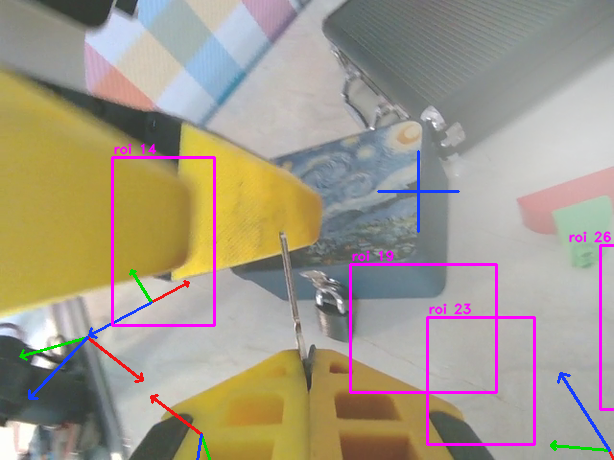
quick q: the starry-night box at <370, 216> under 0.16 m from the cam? no
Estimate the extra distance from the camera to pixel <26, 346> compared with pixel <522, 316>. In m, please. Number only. 0.186
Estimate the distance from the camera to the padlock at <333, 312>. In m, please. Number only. 0.310
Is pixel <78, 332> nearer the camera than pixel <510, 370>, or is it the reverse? pixel <510, 370>
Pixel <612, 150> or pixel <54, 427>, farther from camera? pixel <54, 427>
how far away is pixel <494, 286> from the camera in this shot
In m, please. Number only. 0.278
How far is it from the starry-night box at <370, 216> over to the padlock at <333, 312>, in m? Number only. 0.088
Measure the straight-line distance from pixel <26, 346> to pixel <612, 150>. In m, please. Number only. 0.617
